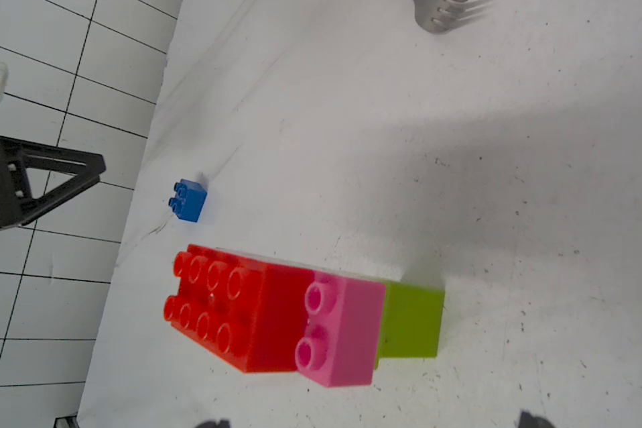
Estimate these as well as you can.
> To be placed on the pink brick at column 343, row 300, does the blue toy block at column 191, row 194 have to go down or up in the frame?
down
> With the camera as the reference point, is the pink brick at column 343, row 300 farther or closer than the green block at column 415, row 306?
closer
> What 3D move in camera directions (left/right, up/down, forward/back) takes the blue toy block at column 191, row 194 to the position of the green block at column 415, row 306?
right 7.9 inches, down 1.8 inches, back 9.3 inches
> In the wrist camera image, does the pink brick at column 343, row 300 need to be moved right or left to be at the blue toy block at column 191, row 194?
left
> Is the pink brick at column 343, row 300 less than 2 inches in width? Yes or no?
yes
